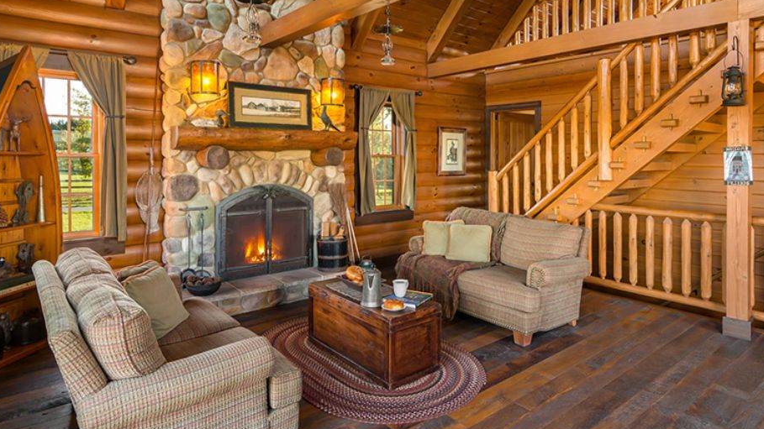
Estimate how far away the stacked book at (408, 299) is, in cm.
333.0
